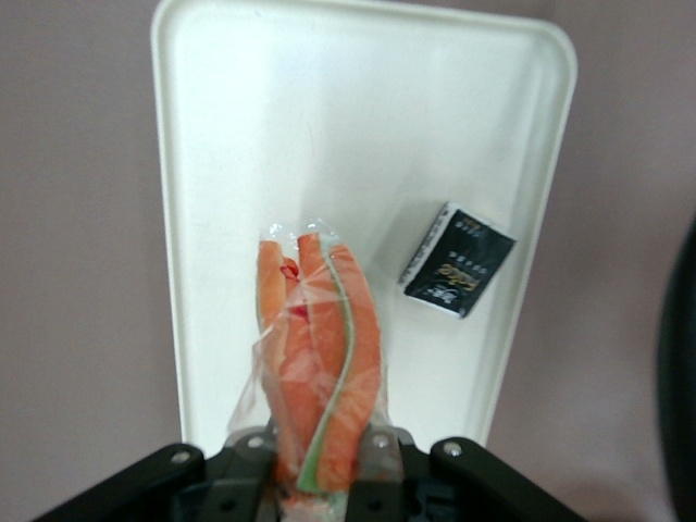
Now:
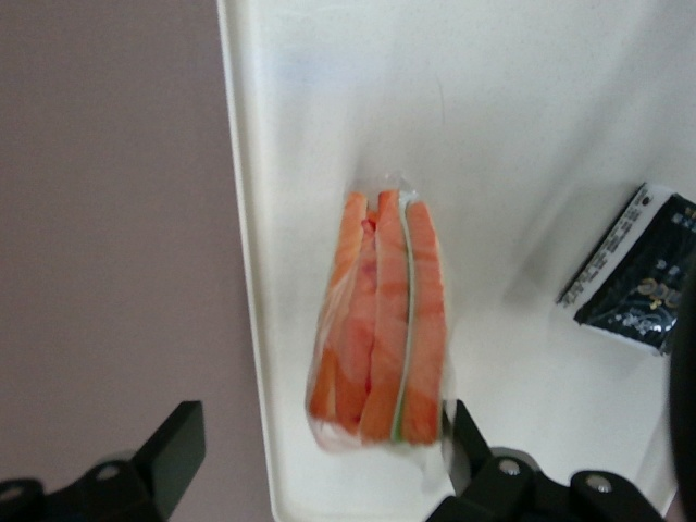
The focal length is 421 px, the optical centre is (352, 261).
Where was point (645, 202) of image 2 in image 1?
[445, 214]
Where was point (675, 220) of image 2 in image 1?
[458, 225]
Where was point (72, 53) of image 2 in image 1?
[37, 87]
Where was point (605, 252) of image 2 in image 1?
[424, 247]
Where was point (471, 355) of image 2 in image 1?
hidden
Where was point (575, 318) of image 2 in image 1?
[405, 291]
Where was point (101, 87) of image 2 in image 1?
[59, 113]
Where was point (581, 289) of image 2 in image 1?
[409, 273]
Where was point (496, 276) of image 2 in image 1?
hidden
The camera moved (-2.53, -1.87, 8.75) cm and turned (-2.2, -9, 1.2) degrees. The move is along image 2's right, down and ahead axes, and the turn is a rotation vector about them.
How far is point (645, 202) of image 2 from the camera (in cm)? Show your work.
Same point in image 1: (445, 214)
Lens distortion: small
Without the rotation = (445, 214) rotated by (2.2, 9, -1.2) degrees = (517, 192)
Disparity in x = 517 - 645 = -128 px
Pixels from centre = 517 - 352 = 165 px
Depth = (focal length · move right - pixels from centre · move ahead) / disparity = (421 · (-2.53) - 165 · 8.75) / (-128) = (-1065.13 - 1443.75) / (-128) = -2508.88 / (-128) = 19.6 cm
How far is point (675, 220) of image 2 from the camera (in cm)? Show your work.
Same point in image 1: (458, 225)
Lens distortion: small
Without the rotation = (458, 225) rotated by (2.2, 9, -1.2) degrees = (531, 203)
Disparity in x = 531 - 675 = -144 px
Pixels from centre = 531 - 352 = 179 px
Depth = (focal length · move right - pixels from centre · move ahead) / disparity = (421 · (-2.53) - 179 · 8.75) / (-144) = (-1065.13 - 1566.25) / (-144) = -2631.38 / (-144) = 18.3 cm
